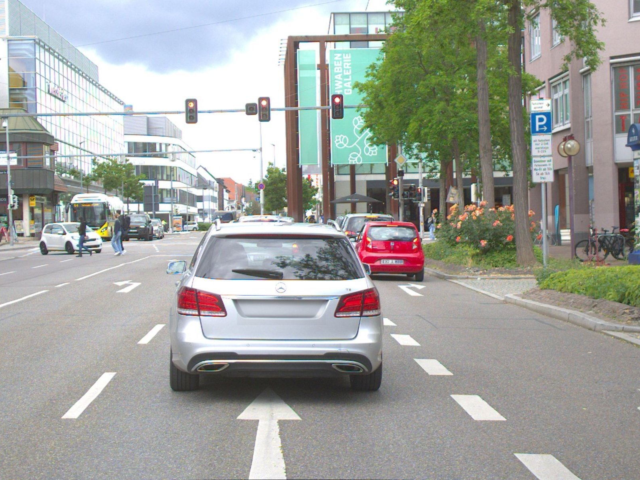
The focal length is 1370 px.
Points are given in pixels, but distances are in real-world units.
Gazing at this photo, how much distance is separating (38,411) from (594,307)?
12.3 m

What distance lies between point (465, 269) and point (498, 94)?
24.1 feet

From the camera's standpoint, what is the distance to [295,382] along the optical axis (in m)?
10.8

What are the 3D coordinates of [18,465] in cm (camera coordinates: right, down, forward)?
(-187, 139, 847)

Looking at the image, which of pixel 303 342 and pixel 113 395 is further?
pixel 113 395

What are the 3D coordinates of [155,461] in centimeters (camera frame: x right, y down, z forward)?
(-105, 140, 872)

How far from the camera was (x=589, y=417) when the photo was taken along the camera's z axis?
10.8 metres

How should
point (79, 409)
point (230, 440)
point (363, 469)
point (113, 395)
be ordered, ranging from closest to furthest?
point (363, 469)
point (230, 440)
point (79, 409)
point (113, 395)

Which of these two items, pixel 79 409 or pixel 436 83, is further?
pixel 436 83

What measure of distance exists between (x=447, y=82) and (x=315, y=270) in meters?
34.3

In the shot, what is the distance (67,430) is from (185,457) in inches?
54.5

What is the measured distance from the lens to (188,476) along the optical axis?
820 cm

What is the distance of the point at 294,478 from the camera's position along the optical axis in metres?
8.26

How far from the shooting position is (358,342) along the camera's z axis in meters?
10.9

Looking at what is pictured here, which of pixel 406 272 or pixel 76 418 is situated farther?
pixel 406 272

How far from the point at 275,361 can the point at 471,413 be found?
5.27 feet

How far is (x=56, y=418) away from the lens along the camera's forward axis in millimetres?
10336

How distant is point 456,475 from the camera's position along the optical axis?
27.4ft

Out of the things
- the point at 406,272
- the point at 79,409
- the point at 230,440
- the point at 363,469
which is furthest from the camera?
the point at 406,272

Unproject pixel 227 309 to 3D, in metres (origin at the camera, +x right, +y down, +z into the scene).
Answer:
(-0.74, 0.54, 10.89)

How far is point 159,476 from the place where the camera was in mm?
8213

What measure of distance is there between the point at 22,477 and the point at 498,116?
3411 centimetres

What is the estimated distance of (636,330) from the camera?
58.9 feet
